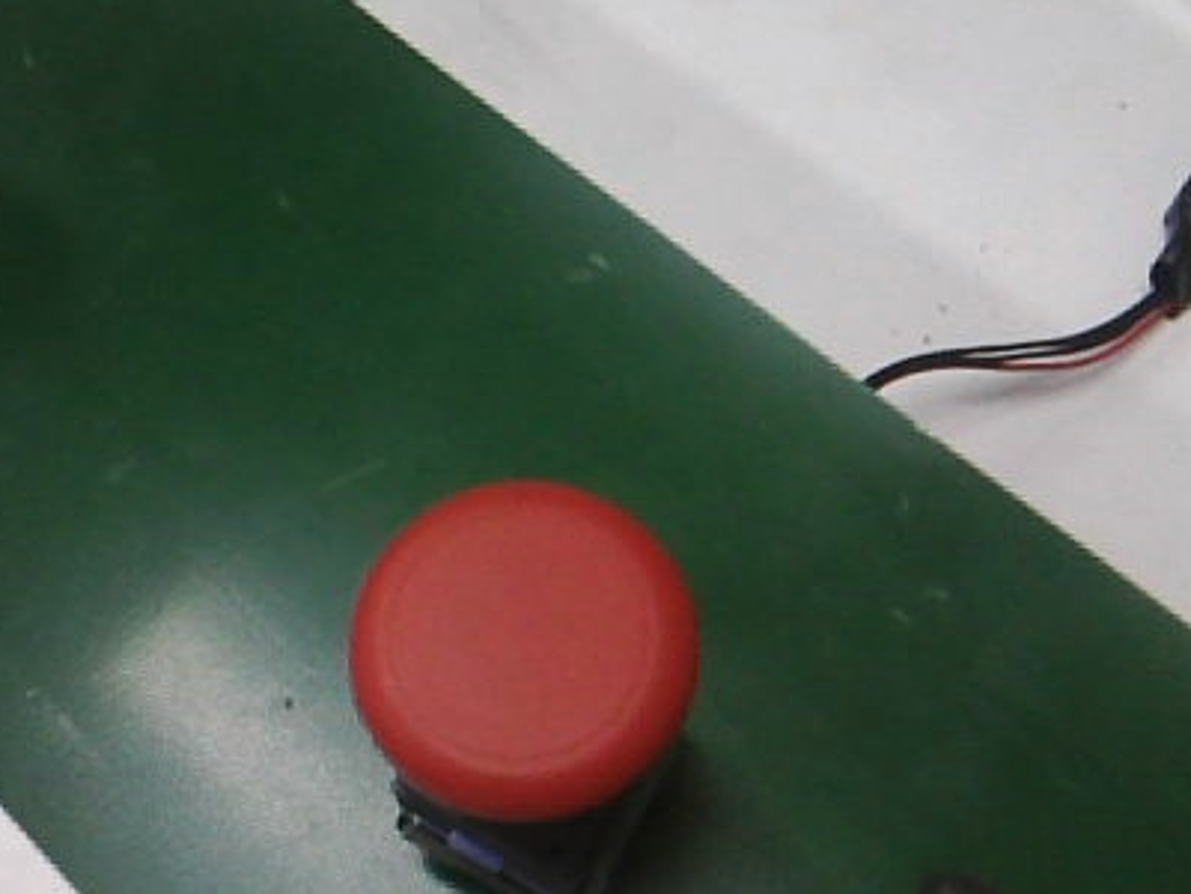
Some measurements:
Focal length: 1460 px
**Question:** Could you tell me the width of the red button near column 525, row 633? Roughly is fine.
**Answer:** 4cm

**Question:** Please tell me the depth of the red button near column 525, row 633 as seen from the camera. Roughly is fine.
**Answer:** The camera is 17cm from the red button near column 525, row 633.

